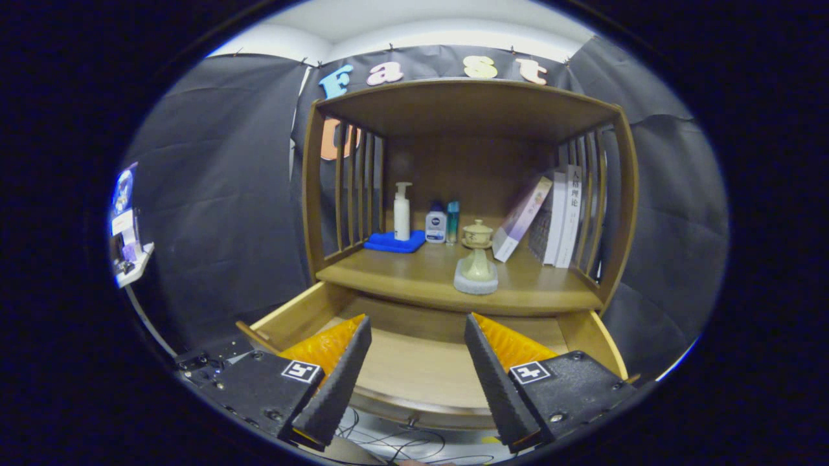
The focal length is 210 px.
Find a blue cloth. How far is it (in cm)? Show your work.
Position in the image: (381, 241)
Opposite edges: (366, 241), (424, 241)
Size in the image = 424 - 366 = 58 px
Actual size: about 15.9 cm
Distance = focal length * actual size / size in the image = 210 * 15.9 / 58 = 57.6 cm
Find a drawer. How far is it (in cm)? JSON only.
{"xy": [418, 379], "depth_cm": 24.8}
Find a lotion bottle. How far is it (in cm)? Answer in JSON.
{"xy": [401, 202], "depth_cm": 57.9}
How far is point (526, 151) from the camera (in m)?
0.512
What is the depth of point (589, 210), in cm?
32.2
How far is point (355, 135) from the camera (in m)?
0.459
